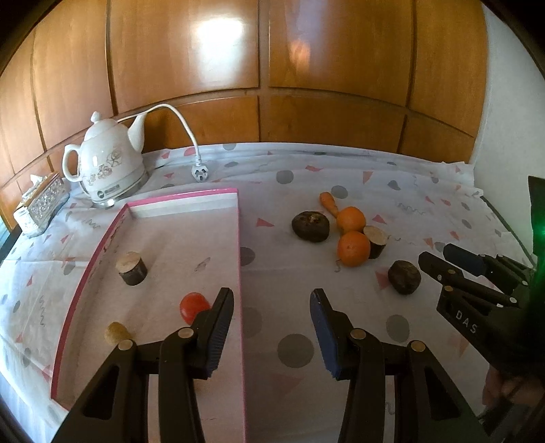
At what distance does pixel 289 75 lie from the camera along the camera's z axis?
1.183ft

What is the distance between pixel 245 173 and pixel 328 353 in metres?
0.363

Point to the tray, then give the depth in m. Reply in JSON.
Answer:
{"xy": [234, 238], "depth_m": 0.250}

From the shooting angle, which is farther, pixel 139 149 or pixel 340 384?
pixel 139 149

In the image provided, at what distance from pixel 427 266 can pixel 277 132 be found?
0.433 metres

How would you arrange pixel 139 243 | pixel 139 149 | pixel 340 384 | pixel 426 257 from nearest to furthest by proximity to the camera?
pixel 340 384
pixel 426 257
pixel 139 243
pixel 139 149

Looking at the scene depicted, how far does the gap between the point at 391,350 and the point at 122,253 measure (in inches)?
11.88

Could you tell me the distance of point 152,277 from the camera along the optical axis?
20.6 centimetres

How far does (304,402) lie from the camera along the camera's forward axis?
12.3 centimetres

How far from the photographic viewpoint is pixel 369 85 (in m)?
0.365

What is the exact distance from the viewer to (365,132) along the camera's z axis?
0.454 metres

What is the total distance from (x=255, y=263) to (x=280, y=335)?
0.087 metres

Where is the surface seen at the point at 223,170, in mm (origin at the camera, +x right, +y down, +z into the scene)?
(-96, -137, 406)

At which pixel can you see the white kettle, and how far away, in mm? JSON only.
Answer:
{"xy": [108, 166], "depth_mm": 293}

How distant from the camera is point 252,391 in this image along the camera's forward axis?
13.0 cm

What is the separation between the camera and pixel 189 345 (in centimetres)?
6.9

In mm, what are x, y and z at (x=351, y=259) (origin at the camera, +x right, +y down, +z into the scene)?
(88, 24, 216)

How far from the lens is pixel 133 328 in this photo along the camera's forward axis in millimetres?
159

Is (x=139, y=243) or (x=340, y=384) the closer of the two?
(x=340, y=384)
